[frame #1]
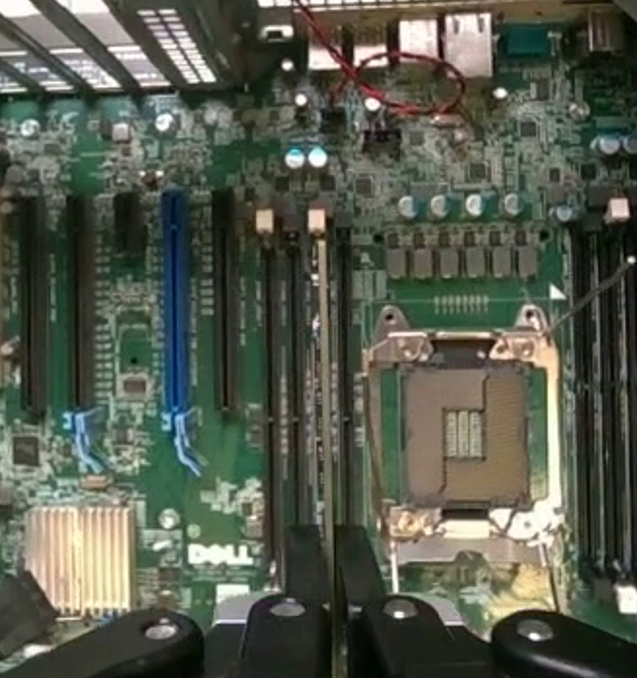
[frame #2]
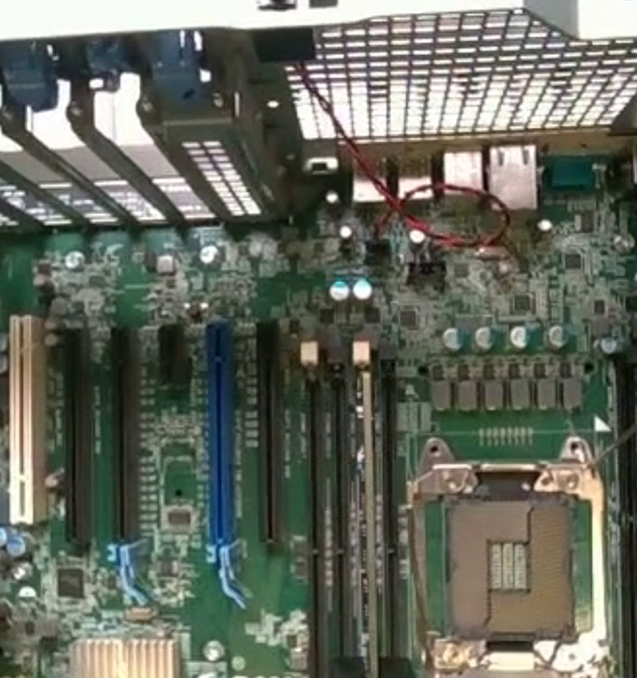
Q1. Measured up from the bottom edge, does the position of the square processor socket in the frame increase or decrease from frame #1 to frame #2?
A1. decrease

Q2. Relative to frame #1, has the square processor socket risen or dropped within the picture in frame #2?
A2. dropped

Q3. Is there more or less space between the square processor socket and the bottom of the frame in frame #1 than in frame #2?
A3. more

